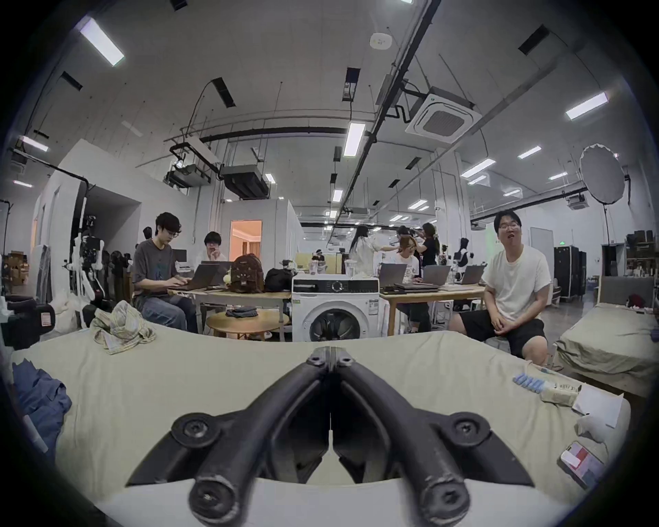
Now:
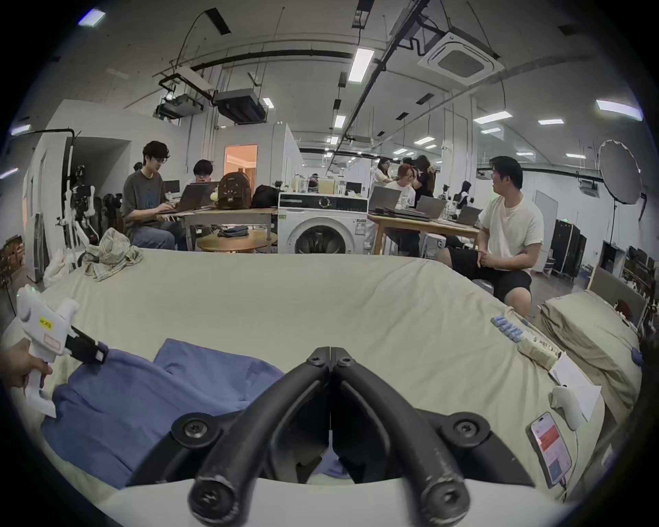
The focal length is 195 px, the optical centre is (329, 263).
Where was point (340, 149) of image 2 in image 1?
[339, 221]
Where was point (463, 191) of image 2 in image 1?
[462, 249]
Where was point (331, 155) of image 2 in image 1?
[330, 228]
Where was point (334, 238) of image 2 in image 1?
[346, 318]
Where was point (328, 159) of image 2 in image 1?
[328, 232]
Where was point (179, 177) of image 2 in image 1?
[187, 247]
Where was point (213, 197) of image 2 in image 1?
[226, 279]
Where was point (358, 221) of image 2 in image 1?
[370, 302]
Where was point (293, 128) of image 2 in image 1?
[295, 203]
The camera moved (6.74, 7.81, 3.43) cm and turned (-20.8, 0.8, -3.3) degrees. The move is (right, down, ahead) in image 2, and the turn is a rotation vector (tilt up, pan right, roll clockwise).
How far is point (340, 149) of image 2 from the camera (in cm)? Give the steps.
Match in image 1: (339, 221)
Lens distortion: too large to triangulate
Depth by eye ≈ 711.3 cm
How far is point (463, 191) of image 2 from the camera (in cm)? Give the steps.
Match in image 1: (462, 249)
Lens distortion: too large to triangulate
Depth by eye ≈ 322.3 cm
